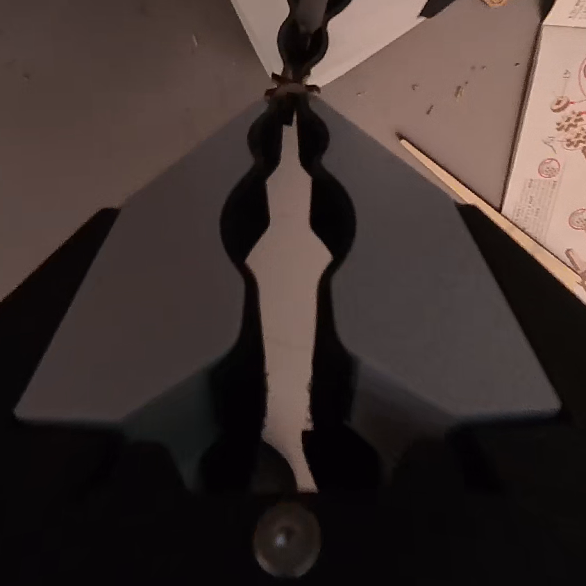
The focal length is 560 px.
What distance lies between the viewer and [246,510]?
59mm

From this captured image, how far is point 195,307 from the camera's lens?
81 mm

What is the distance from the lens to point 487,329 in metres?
0.078

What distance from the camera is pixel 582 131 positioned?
21.1 cm

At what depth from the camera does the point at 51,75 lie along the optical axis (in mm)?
206

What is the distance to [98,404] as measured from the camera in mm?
71

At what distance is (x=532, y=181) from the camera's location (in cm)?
22.4
